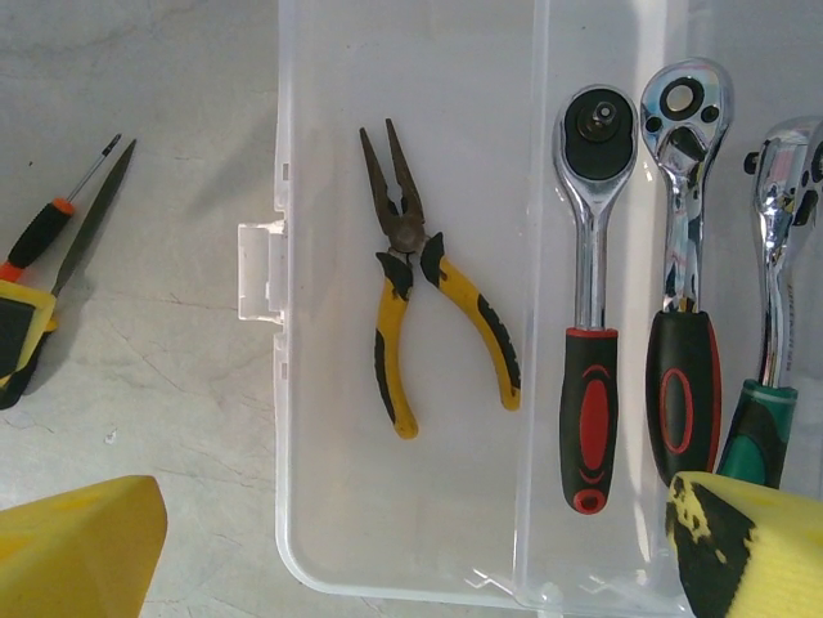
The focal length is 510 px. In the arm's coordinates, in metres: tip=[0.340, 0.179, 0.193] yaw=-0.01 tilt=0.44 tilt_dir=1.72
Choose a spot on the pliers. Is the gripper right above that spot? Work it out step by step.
Pliers: pixel (404, 228)
Where the gripper would land: (437, 369)
Gap right in the picture ~ -0.016 m
Gap up in the picture ~ 0.073 m
Picture right, in the arm's axes = (cos(yaw), sin(yaw)) = (cos(-0.01), sin(-0.01)) = (1.000, -0.010)
Picture up, in the arm's axes = (-sin(yaw), cos(yaw)) = (0.010, 1.000)
Move = gap right * picture right + gap up * picture up = -0.016 * (1.000, -0.010) + 0.073 * (0.010, 1.000) = (-0.015, 0.073) m
Target = tip + move = (0.340, 0.179) + (-0.015, 0.073) = (0.325, 0.252) m
Distance to move = sqrt((-0.015)**2 + 0.073**2) = 0.075 m
Lined up (within 0.02 m)? 0.075 >= 0.02, so no
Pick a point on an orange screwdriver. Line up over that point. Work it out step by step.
Orange screwdriver: pixel (49, 222)
Where the gripper would land: (437, 369)
Gap right in the picture ~ -0.215 m
Gap up in the picture ~ 0.082 m
Picture right, in the arm's axes = (cos(yaw), sin(yaw)) = (cos(-0.01), sin(-0.01)) = (1.000, -0.010)
Picture up, in the arm's axes = (-sin(yaw), cos(yaw)) = (0.010, 1.000)
Move = gap right * picture right + gap up * picture up = -0.215 * (1.000, -0.010) + 0.082 * (0.010, 1.000) = (-0.214, 0.084) m
Target = tip + move = (0.340, 0.179) + (-0.214, 0.084) = (0.126, 0.263) m
Distance to move = sqrt((-0.214)**2 + 0.084**2) = 0.230 m
Already lined up (within 0.02 m)? 0.230 >= 0.02, so no
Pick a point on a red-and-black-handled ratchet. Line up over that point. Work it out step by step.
Red-and-black-handled ratchet: pixel (596, 129)
Where the gripper would land: (437, 369)
Gap right in the picture ~ 0.057 m
Gap up in the picture ~ 0.095 m
Picture right, in the arm's axes = (cos(yaw), sin(yaw)) = (cos(-0.01), sin(-0.01)) = (1.000, -0.010)
Picture up, in the arm's axes = (-sin(yaw), cos(yaw)) = (0.010, 1.000)
Move = gap right * picture right + gap up * picture up = 0.057 * (1.000, -0.010) + 0.095 * (0.010, 1.000) = (0.058, 0.094) m
Target = tip + move = (0.340, 0.179) + (0.058, 0.094) = (0.398, 0.273) m
Distance to move = sqrt(0.058**2 + 0.094**2) = 0.110 m
Already lined up (within 0.02 m)? 0.110 >= 0.02, so no
